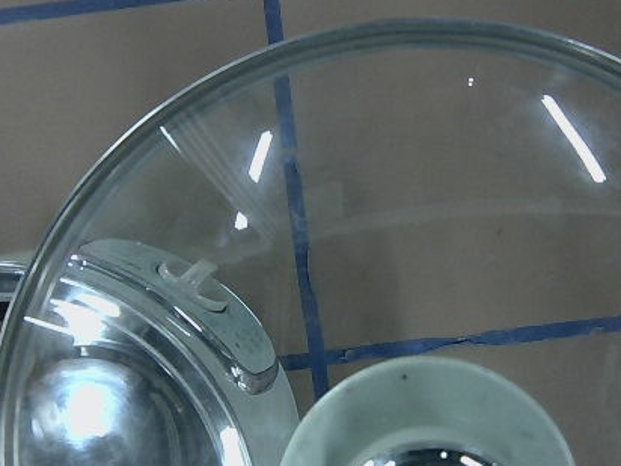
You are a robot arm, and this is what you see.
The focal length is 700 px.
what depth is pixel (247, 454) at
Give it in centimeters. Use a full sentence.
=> Looking through the camera, pixel (247, 454) is about 27.9 cm away.
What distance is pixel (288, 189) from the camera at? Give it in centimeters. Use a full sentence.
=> Pixel (288, 189) sits 44.3 cm from the camera.
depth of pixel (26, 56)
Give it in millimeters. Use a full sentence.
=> Pixel (26, 56) lies at roughly 463 mm from the camera.
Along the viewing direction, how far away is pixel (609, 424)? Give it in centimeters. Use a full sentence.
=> From the viewpoint of this photo, pixel (609, 424) is 41.7 cm away.
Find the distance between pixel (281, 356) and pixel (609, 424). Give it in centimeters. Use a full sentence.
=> Taking depth into account, pixel (281, 356) and pixel (609, 424) are 21.2 cm apart.
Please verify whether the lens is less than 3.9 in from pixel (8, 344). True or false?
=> False
